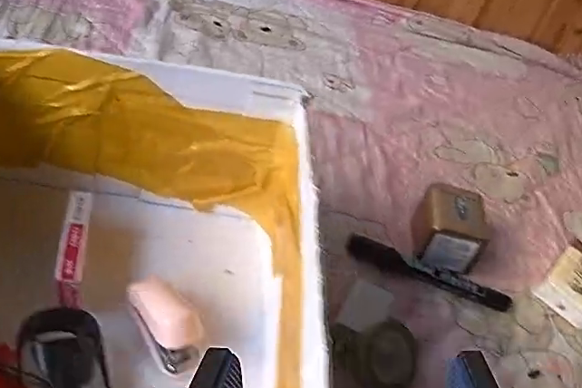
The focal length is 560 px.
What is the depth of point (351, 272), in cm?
40.4
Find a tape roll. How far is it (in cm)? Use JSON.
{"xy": [390, 350], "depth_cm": 34.6}
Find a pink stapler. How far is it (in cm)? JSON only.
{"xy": [165, 320], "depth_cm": 28.9}
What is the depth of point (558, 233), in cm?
51.3
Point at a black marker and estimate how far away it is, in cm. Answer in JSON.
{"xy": [431, 273], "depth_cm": 41.2}
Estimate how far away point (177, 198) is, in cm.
38.6
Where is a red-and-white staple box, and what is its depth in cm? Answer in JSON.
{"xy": [72, 250], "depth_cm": 29.7}
